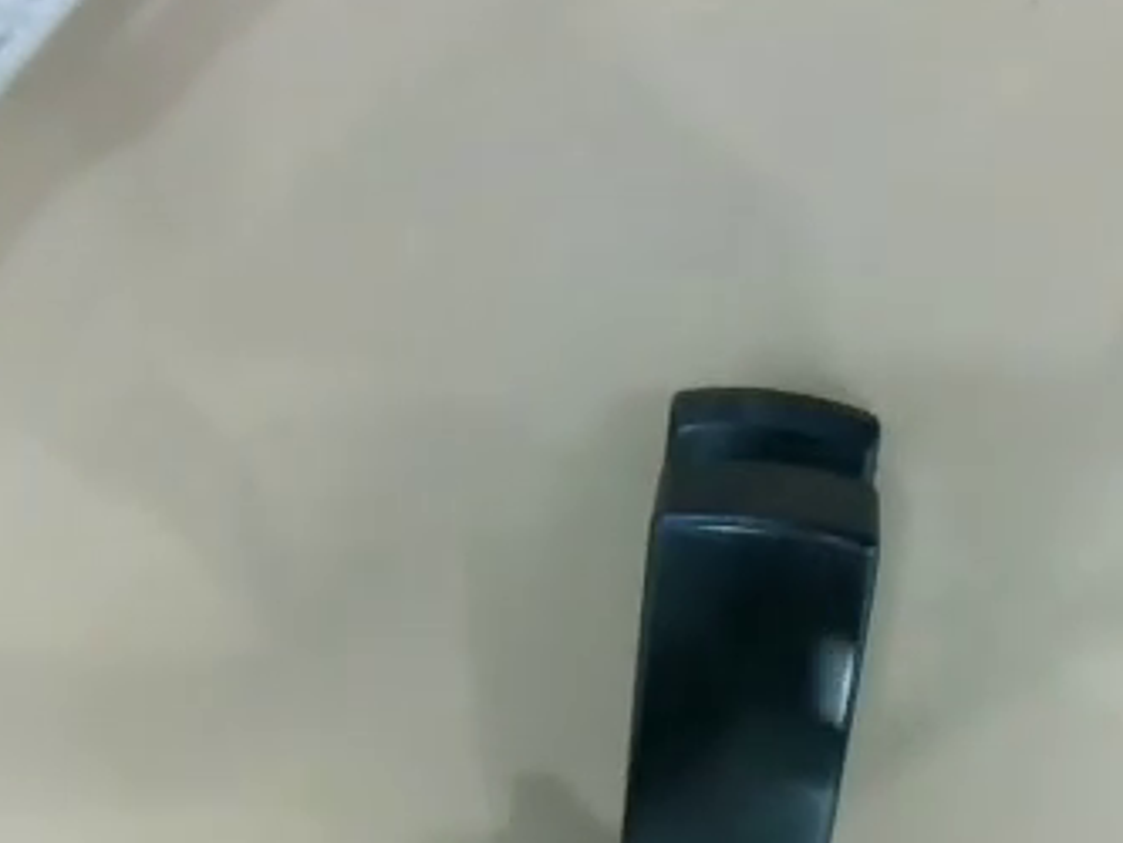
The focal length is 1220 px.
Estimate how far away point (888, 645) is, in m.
0.20
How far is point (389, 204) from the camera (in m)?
0.18
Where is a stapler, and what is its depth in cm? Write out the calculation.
Position in the image: (746, 750)
Endpoints: (629, 754), (839, 786)
Size in pixels = √((839 - 629)² + (786 - 754)²) = 212 px
Actual size ≈ 2.7 cm
Distance = focal length × actual size / size in pixels = 1220 × 2.7 / 212 = 15.5 cm
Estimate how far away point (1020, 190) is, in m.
0.18
